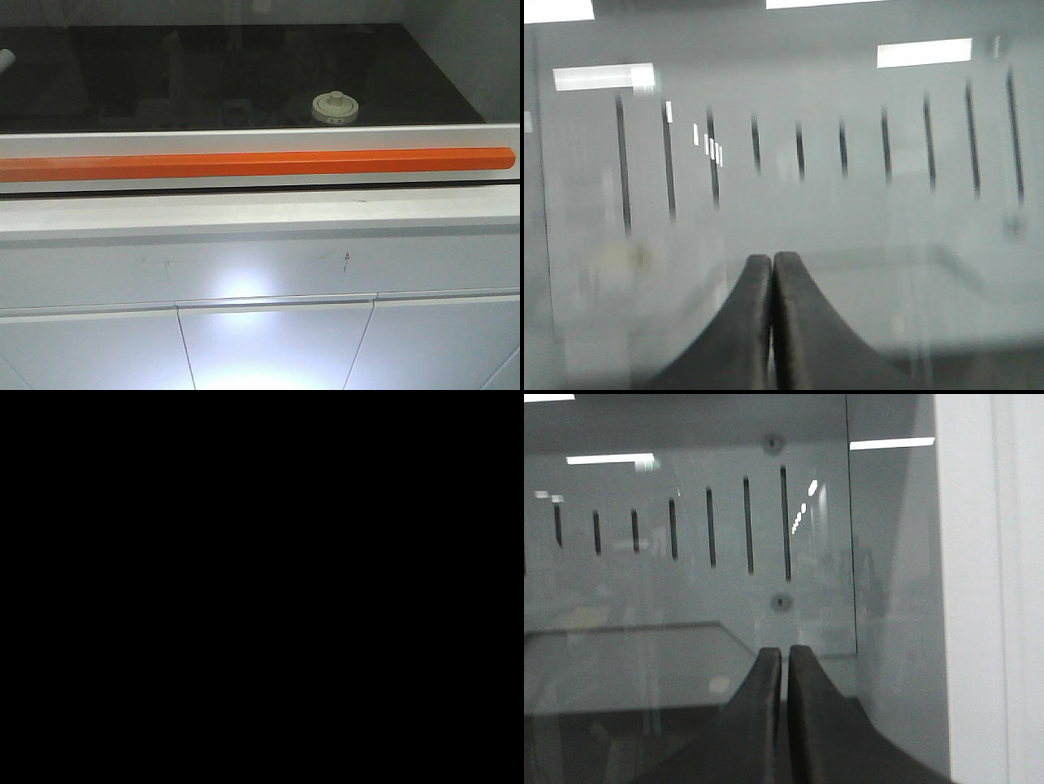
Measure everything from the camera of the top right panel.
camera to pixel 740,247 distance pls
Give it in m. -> 1.191 meters.
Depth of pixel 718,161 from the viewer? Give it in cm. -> 103.7 centimeters.
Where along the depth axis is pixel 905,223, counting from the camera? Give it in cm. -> 118.5 centimeters.
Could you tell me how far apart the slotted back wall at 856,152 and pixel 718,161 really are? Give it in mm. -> 342 millimeters.
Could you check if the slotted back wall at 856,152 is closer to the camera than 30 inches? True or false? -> False.
